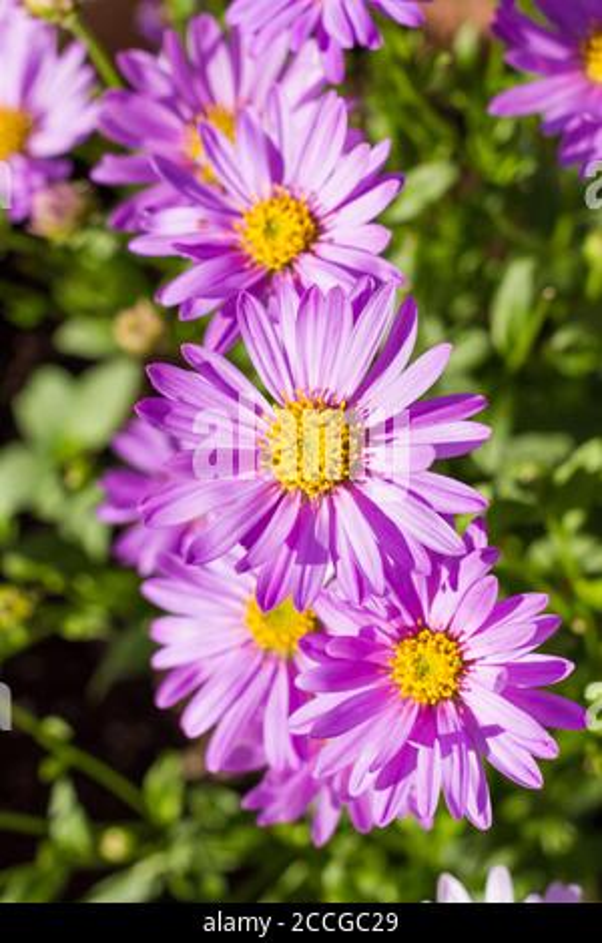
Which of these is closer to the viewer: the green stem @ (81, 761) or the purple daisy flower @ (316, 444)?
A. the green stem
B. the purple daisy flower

B

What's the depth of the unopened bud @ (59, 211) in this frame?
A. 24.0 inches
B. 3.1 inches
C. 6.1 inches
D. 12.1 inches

D

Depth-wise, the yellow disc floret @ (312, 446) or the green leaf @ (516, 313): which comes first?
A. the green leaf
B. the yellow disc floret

B

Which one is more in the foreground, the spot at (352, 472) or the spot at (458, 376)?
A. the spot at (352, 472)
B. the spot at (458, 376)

A

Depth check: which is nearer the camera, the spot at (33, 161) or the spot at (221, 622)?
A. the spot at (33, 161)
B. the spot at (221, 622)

B

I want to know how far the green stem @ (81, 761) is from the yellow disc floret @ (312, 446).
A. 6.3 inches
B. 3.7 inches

B

